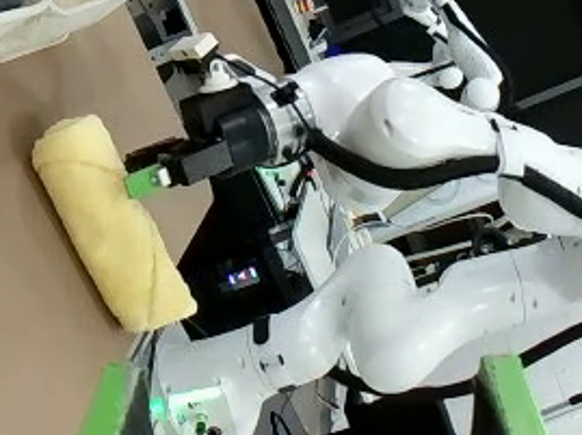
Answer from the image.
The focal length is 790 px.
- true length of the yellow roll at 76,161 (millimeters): 214
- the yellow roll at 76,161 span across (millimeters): 74
